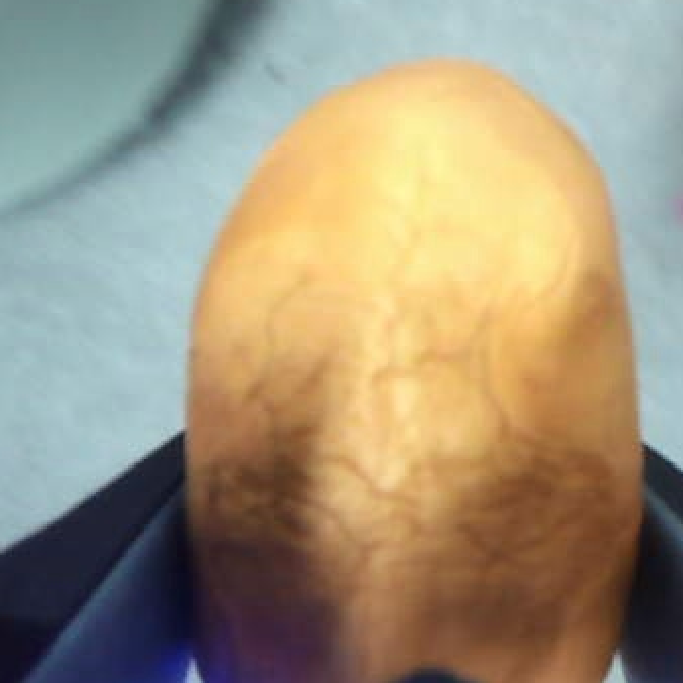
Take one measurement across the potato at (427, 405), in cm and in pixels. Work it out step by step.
Actual size ≈ 4.7 cm
Opposite edges: (188, 405), (637, 405)
Apparent size = 637 - 188 = 449 px
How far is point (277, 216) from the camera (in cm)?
9.0
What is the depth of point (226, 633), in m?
0.090
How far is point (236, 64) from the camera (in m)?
0.348
